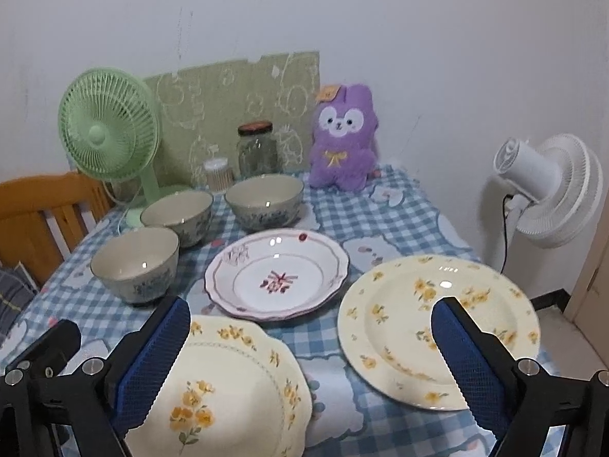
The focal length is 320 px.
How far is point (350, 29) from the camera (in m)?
0.600
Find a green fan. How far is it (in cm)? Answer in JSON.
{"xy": [108, 115], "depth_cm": 42.7}
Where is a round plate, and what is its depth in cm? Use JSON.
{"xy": [385, 335], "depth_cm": 29.4}
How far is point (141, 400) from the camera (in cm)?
6.8
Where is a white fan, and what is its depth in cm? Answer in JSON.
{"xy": [557, 180], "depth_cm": 55.9}
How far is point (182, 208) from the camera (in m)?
0.523
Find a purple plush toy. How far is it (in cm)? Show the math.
Location: (342, 159)
Endpoints: (313, 135), (372, 139)
Size in the image = sqrt((372 - 313)**2 + (139 - 135)**2) = 59 px
Real size ~ 11.9 cm
Depth = focal length * real size / size in the image = 320 * 11.9 / 59 = 64.5 cm
